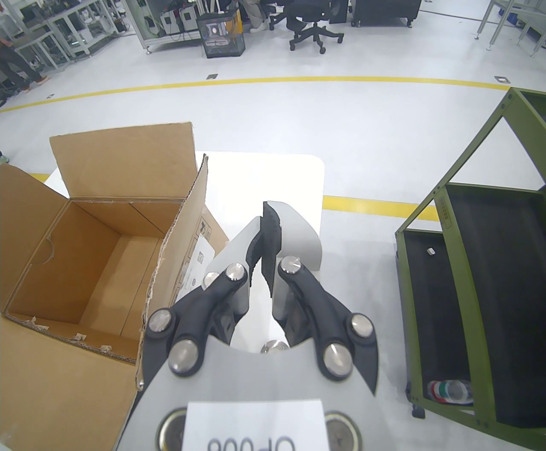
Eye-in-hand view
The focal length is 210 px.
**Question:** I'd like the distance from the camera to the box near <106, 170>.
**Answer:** 37.1 cm.

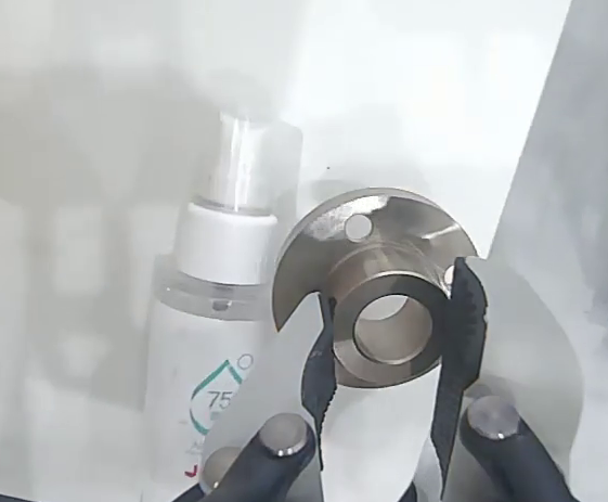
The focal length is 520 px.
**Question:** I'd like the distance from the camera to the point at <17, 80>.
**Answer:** 17.8 cm.

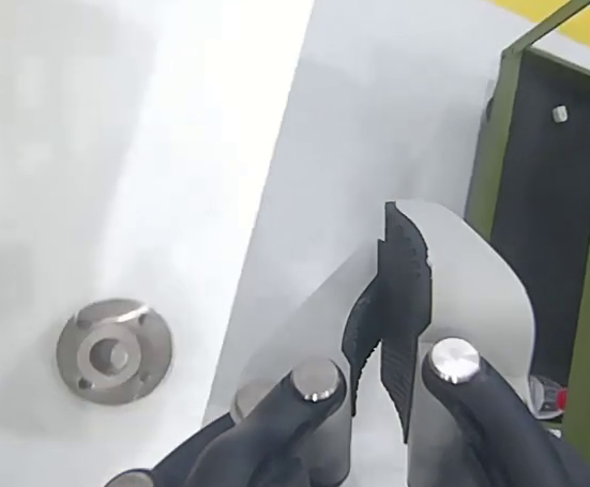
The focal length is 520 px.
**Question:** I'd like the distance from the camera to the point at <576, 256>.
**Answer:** 86.8 cm.

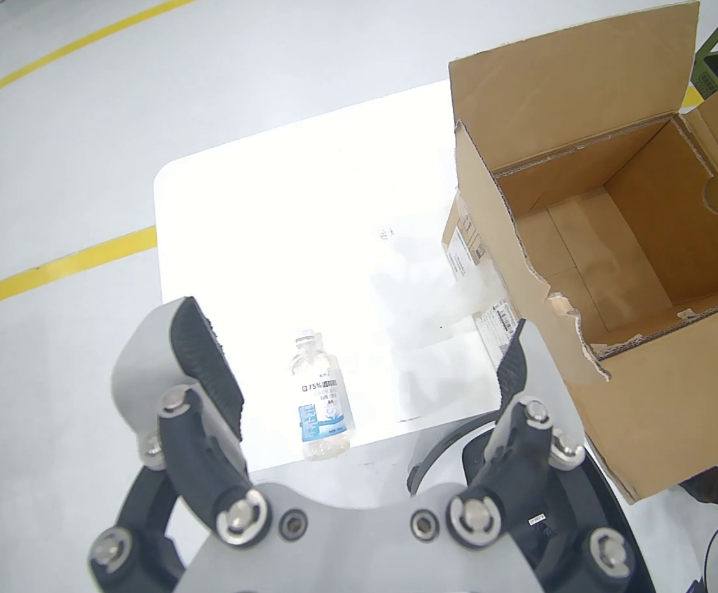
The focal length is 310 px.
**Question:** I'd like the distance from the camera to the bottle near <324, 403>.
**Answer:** 41.7 cm.

